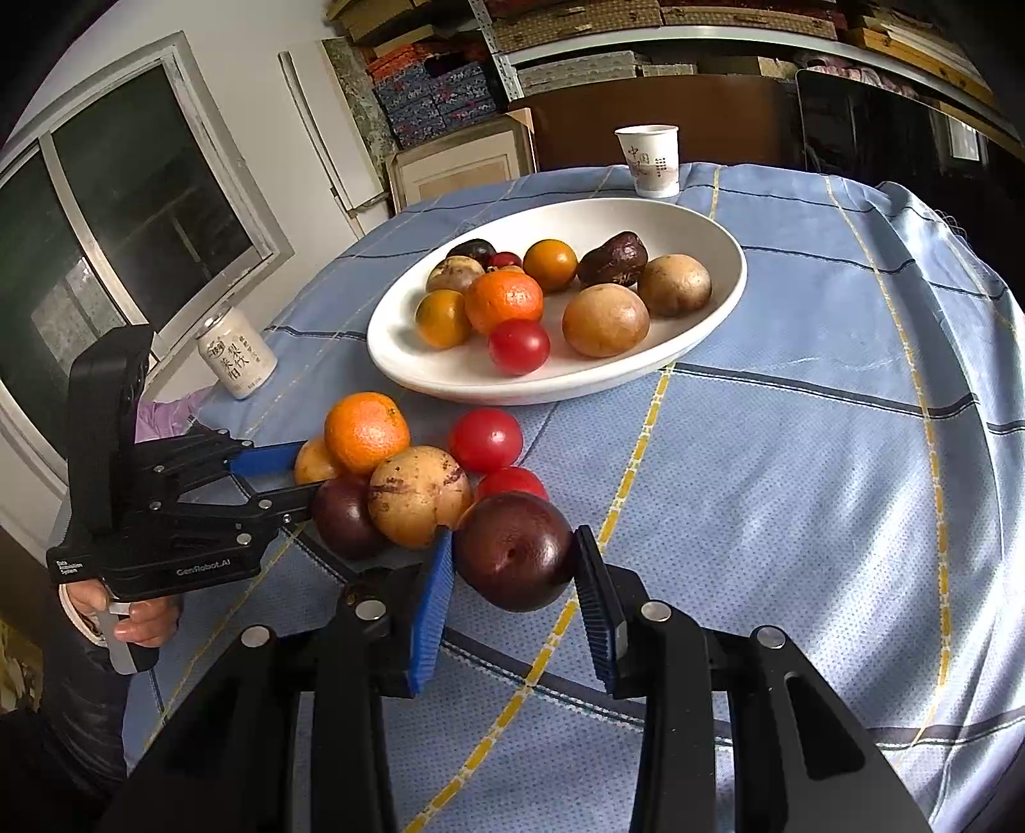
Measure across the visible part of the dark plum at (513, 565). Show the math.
Physical size ~ 3.8 cm
Edges: (513, 491), (513, 612)
Size in the image = 612 - 491 = 121 px
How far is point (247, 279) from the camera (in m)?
1.073
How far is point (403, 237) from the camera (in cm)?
51.1
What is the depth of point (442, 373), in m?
0.233
